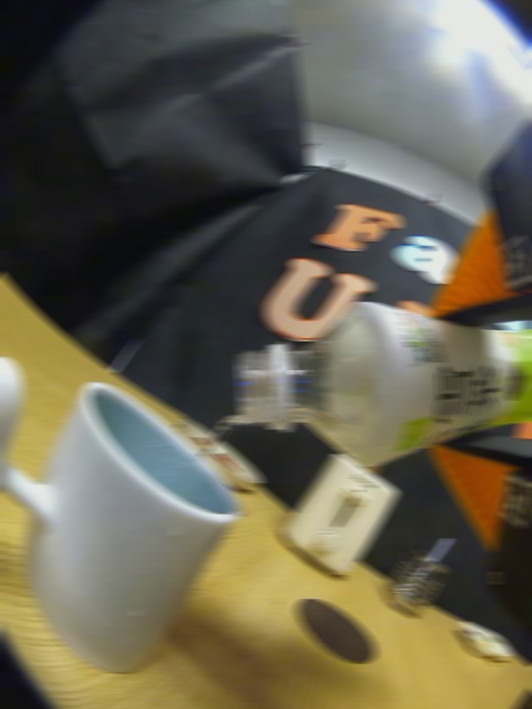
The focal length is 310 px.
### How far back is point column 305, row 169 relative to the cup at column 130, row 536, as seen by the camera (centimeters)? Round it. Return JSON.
{"estimate_cm": 135}

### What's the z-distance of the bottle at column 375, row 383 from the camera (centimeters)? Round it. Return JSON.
{"estimate_cm": 8}

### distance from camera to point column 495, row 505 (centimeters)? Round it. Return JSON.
{"estimate_cm": 6}

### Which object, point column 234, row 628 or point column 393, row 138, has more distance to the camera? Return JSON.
{"estimate": "point column 393, row 138"}

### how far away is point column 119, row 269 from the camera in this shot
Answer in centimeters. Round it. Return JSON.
{"estimate_cm": 83}

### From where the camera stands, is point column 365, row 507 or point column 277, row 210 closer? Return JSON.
{"estimate": "point column 365, row 507"}

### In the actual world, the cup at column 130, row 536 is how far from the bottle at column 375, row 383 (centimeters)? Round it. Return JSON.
{"estimate_cm": 9}

